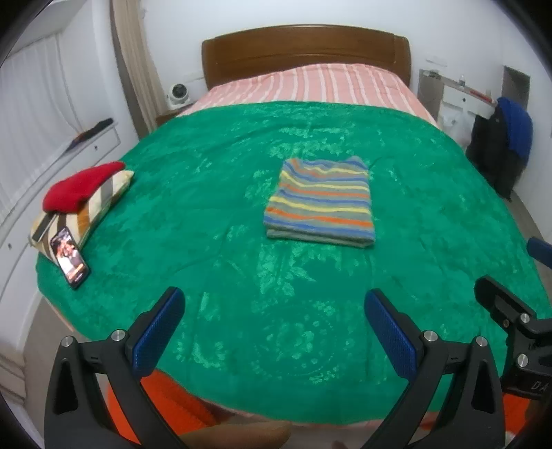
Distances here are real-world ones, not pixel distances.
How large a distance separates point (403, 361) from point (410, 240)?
1.089ft

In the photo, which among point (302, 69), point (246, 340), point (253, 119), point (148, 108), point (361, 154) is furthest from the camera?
point (148, 108)

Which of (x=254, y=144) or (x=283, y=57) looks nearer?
(x=254, y=144)

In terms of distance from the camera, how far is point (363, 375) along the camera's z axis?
0.638 ft

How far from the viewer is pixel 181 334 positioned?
248 mm

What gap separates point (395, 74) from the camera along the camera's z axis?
113.7 centimetres

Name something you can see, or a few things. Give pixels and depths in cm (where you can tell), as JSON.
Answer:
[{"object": "red cloth", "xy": [80, 188]}, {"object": "lit phone", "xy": [69, 257]}, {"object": "wooden headboard", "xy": [306, 48], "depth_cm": 122.2}, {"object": "green bedspread", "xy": [214, 214], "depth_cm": 40.6}, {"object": "striped pillow", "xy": [86, 207]}, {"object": "striped garment", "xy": [320, 202], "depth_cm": 39.8}]

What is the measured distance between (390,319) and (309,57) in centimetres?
185.7

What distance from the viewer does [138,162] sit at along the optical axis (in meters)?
0.663

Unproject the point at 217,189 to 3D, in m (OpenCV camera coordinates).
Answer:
(-0.130, -0.094, 0.469)

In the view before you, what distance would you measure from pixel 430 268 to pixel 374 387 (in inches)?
8.46

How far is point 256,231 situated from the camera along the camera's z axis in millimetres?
368

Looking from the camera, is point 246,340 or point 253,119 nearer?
point 246,340

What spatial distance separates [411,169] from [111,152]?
2.123 meters

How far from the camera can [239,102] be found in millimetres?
1126

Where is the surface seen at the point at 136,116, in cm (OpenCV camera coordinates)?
(-129.7, -106.2, 148.3)

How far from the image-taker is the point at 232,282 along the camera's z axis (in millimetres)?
303

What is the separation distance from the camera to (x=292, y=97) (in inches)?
45.06
